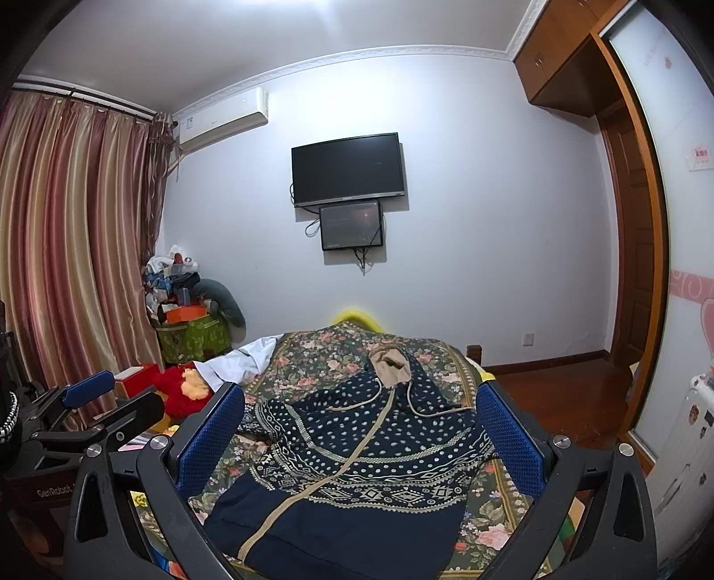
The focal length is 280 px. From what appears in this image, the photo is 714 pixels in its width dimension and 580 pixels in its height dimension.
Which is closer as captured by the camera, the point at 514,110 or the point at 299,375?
the point at 299,375

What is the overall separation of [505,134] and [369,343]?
174.1 cm

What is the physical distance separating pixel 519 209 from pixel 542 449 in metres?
1.983

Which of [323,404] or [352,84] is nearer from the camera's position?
[323,404]

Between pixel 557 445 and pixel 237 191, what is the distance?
2.220 metres

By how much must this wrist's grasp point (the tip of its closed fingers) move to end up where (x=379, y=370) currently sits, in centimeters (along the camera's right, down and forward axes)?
(5.7, 16.5, 65.1)

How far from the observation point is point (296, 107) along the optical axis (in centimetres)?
164.6

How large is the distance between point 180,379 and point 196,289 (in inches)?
43.58

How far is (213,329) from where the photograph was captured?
5.909 ft

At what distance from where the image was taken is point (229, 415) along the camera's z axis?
96 mm

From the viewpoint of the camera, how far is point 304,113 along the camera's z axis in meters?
1.648

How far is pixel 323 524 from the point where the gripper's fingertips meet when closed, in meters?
0.286

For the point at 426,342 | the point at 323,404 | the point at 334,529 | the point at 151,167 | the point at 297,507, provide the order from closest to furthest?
the point at 334,529 → the point at 297,507 → the point at 323,404 → the point at 426,342 → the point at 151,167

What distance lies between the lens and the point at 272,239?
187.1cm

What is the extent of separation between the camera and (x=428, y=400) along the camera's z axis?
622 millimetres

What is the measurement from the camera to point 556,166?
1.469 meters

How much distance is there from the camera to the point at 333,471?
0.429 metres

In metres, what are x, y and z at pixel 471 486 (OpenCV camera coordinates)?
(0.184, 0.303, 0.348)

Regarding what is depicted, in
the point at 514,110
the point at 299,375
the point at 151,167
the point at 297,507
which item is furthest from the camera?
the point at 151,167

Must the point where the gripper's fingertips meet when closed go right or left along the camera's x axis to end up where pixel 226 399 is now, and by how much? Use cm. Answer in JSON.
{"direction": "left", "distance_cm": 5.5}

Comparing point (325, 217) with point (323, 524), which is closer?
point (323, 524)

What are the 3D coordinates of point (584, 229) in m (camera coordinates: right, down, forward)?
(1.733, -0.555, 1.527)

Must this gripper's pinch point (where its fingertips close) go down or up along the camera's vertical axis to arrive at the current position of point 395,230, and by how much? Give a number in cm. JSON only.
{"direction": "up", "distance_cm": 50.3}

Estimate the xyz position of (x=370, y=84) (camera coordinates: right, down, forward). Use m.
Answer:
(0.076, -1.584, 1.545)

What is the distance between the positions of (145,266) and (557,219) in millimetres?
3253

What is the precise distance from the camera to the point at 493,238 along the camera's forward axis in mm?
1666

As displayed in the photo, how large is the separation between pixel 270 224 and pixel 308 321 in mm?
754
